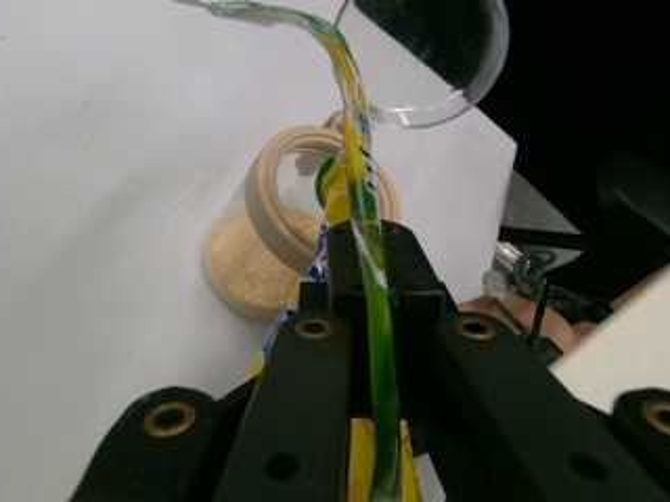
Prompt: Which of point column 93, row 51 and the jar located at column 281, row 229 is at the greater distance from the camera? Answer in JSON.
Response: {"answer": "point column 93, row 51"}

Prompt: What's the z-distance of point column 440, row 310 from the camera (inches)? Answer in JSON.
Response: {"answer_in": 3.2}

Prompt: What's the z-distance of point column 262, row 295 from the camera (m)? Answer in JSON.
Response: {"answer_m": 0.261}

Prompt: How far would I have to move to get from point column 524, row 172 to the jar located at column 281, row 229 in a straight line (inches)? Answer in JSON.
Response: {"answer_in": 51.1}

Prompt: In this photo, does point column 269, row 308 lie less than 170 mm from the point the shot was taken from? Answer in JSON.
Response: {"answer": false}

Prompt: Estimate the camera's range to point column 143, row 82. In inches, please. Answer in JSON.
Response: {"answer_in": 11.7}

